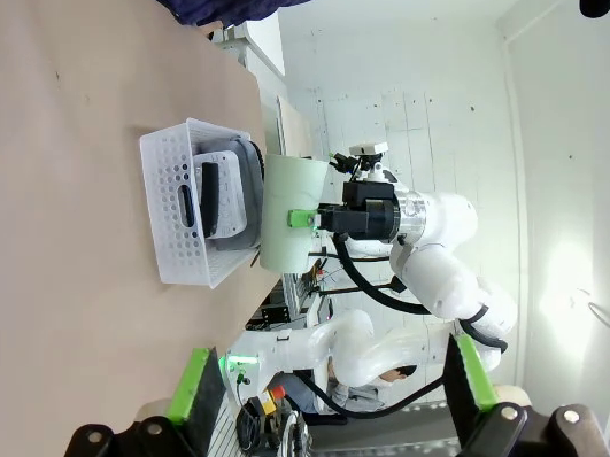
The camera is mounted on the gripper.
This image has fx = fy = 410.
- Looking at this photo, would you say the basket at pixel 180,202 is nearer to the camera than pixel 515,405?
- No
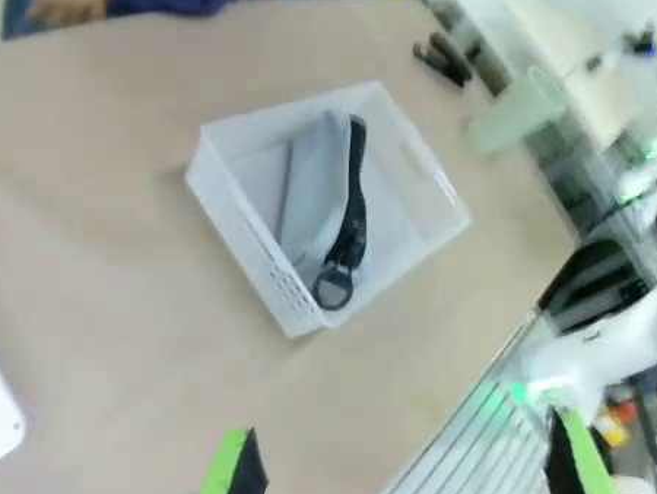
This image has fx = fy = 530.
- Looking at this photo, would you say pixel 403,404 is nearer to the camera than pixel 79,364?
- No
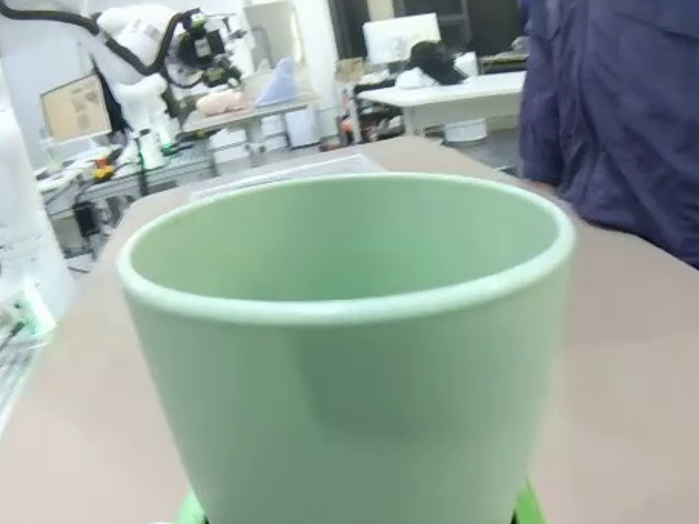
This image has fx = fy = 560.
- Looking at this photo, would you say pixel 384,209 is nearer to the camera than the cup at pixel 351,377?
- No
